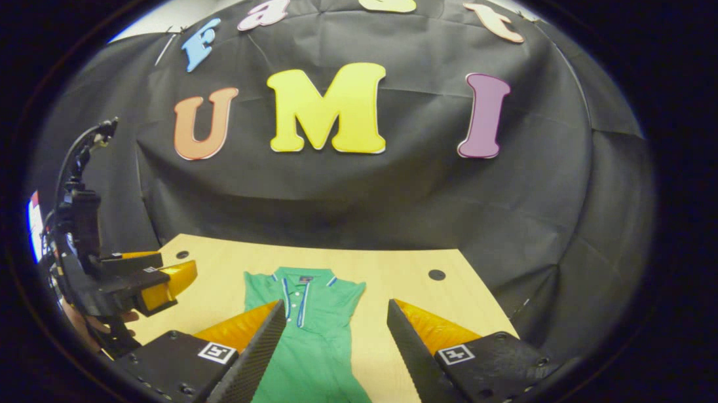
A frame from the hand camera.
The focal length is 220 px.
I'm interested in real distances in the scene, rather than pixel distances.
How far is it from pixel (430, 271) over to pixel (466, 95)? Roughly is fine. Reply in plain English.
~22in
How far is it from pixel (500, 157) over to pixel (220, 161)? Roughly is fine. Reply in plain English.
~35in
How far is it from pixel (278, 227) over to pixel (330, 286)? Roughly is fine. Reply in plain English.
~14in
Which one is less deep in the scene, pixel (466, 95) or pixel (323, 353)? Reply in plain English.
Pixel (323, 353) is closer.
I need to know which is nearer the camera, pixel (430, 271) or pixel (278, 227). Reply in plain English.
Pixel (430, 271) is in front.
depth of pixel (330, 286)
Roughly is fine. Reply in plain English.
Around 18in.
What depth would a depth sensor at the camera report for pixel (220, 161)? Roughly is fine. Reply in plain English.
Approximately 25in.
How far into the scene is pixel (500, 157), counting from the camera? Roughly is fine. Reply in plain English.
Approximately 21in.
